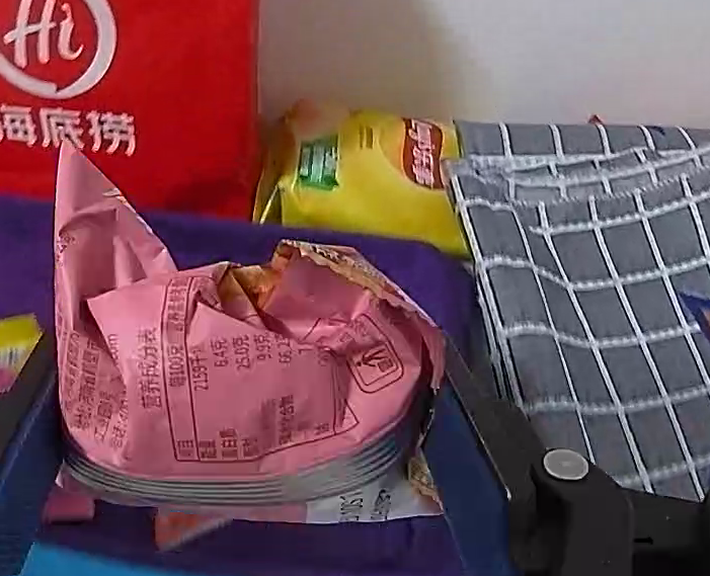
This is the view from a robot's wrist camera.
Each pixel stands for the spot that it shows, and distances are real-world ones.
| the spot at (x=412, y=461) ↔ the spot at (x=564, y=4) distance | 41.2 centimeters |
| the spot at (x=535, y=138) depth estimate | 41.3 centimeters |
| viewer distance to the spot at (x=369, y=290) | 9.8 centimeters |
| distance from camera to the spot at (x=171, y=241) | 36.4 centimeters |
